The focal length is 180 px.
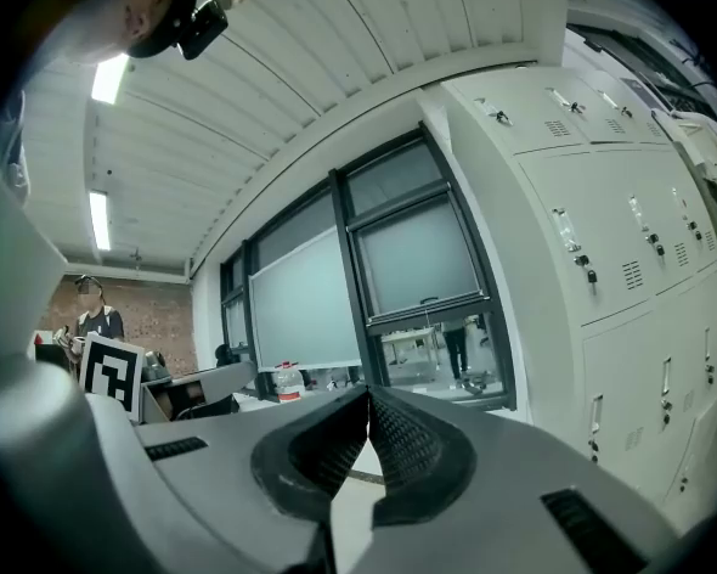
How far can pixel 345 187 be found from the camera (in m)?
1.68

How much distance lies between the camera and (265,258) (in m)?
2.28

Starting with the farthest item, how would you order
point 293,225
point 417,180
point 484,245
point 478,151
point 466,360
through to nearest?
point 293,225
point 417,180
point 466,360
point 484,245
point 478,151

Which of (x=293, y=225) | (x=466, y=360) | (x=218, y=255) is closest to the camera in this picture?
(x=466, y=360)

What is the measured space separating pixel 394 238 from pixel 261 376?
2.22 metres

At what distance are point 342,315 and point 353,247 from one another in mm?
559

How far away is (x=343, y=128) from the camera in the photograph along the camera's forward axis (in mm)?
1302

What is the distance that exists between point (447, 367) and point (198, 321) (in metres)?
3.72

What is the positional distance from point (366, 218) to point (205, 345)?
3038 millimetres

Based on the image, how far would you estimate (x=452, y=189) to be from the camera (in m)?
1.07

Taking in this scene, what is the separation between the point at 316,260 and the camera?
5.608 feet

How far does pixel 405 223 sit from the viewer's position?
1325 millimetres

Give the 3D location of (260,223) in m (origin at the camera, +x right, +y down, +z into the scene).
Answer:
(-1.265, -0.829, 2.183)

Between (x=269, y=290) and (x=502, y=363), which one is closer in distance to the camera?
(x=502, y=363)

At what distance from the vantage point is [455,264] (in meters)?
1.11

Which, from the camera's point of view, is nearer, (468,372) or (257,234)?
(468,372)

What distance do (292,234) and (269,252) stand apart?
1.546 ft

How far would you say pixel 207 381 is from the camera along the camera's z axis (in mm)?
141

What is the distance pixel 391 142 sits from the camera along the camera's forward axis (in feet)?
4.61

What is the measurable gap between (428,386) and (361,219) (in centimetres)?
135.0

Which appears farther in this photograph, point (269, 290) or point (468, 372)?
point (269, 290)

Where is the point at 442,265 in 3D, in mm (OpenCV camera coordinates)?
(563, -146, 1155)

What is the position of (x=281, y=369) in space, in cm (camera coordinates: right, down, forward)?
(-70.1, 73.0, 150.4)
